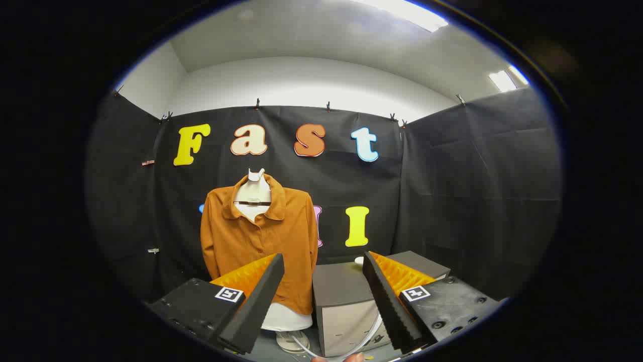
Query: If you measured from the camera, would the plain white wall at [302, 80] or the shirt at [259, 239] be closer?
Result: the shirt
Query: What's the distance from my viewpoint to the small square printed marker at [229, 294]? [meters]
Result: around 0.060 m
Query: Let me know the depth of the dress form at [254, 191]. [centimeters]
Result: around 53.3 cm
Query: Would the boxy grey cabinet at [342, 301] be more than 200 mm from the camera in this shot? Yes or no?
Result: yes
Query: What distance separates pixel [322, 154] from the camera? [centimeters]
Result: around 99.9 cm
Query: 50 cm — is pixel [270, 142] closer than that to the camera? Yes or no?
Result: no
